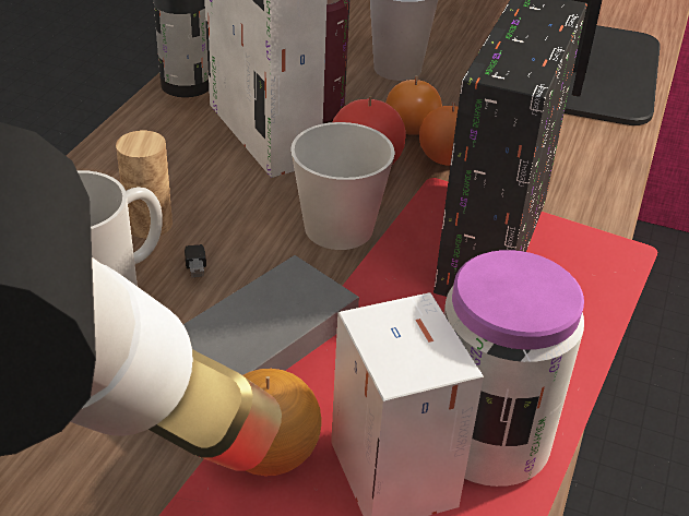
- At what distance from the camera does the box at [403, 409] appear? No need to be exact.
- The camera is 581 millimetres from the box at [403, 409].
- Which one is deeper in the image, the bottle at [180, 21] or the cup at [341, 200]?
- The farther one is the bottle.
- Find the depth of pixel [602, 275]. No need to be exact.
- Around 867 millimetres.
- Tell me the distance from the viewpoint to the plug at [195, 260]. No need to be exact.
- Somewhere near 843 millimetres.
- Depth reading at pixel [304, 98]? No need to be exact.
- Looks like 923 millimetres.
- Depth to pixel [282, 276], please. No need to be exact.
- Pixel [282, 276] sits about 808 millimetres away.
- depth of pixel [146, 328]
No need to be exact.
- I'd say 416 millimetres.
- So how far away from us is pixel [365, 194] in this picture? No need to be exact.
- 834 millimetres.
